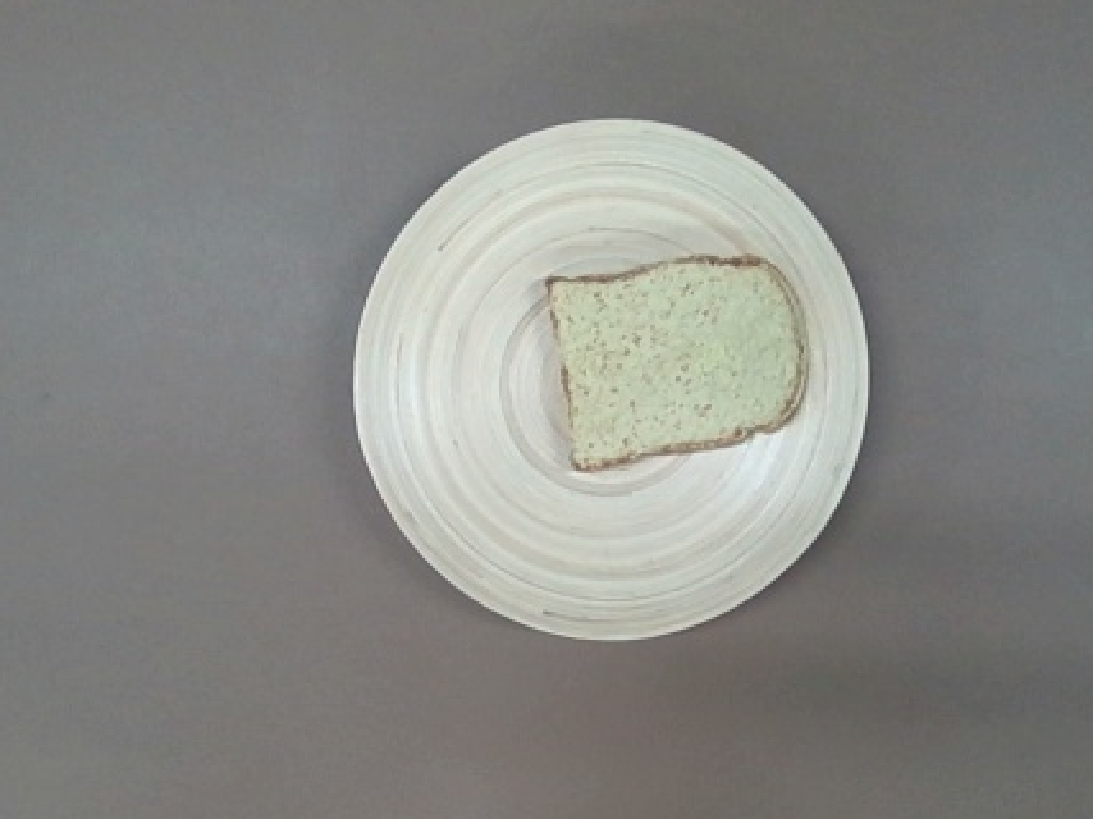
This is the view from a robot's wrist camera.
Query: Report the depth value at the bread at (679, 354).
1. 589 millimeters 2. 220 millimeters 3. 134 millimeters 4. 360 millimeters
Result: 1
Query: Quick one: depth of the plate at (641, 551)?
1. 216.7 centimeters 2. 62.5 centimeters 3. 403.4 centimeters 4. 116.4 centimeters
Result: 2
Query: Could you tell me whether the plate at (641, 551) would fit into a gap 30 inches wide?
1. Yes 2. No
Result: 1
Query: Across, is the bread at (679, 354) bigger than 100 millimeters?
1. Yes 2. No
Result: 1
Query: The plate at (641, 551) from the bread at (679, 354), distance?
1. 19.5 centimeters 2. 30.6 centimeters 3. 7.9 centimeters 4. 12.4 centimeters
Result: 4
